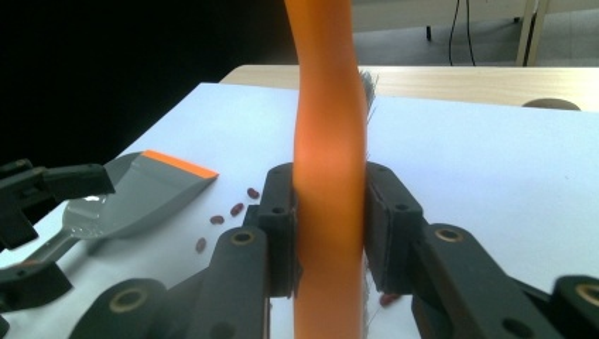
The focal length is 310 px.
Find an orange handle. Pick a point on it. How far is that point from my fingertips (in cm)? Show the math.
Where the fingertips would meet: at (323, 186), depth ~ 11.2 cm
Orange handle: at (329, 156), depth ~ 8.5 cm
Forward = object depth - fingertip depth = 8.5 - 11.2 = -2.7 cm
Right of the fingertips ~ 0.0 cm
Down from the fingertips ~ -1.0 cm
Total distance = sqrt(forward**2 + right**2 + down**2) = sqrt((-2.7)**2 + 0.0**2 + (-1.0)**2) = 2.9 cm
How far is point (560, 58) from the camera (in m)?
1.234
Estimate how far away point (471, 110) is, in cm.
31.8
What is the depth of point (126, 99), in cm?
113.0
